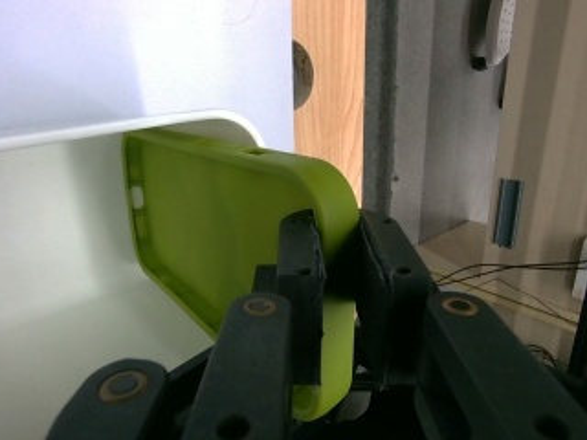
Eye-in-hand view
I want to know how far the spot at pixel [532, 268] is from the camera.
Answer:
About 117 cm from the camera.
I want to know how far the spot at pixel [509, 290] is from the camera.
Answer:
About 124 cm from the camera.
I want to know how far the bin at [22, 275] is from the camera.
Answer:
About 19 cm from the camera.
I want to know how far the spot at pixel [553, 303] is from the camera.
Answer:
About 115 cm from the camera.
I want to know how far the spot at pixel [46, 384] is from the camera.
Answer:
About 20 cm from the camera.
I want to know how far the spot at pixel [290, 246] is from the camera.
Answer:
About 9 cm from the camera.
